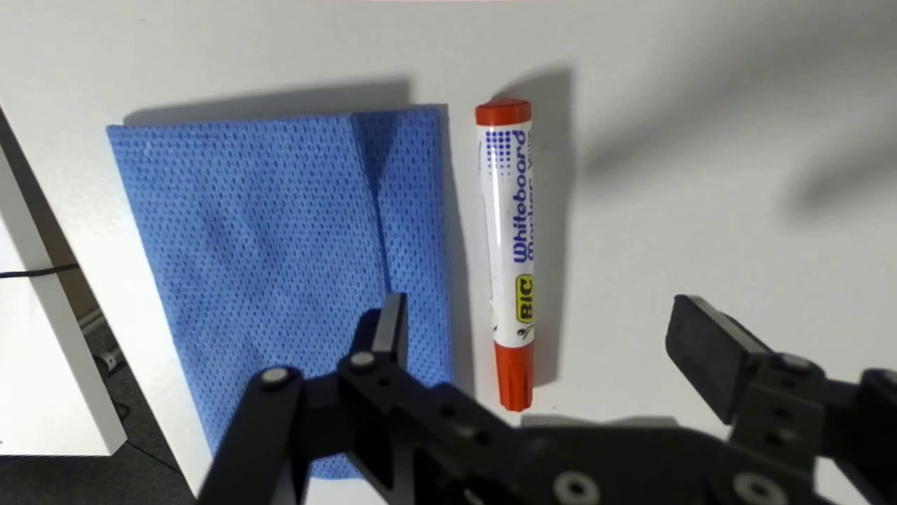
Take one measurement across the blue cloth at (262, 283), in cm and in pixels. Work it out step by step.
Physical size ≈ 13.0 cm
Endpoints: (158, 289), (445, 274)
Size in pixels = √((445 - 158)² + (289 - 274)²) = 287 px
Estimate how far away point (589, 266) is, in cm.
21.9
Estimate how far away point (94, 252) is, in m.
0.242
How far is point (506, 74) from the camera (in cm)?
19.0
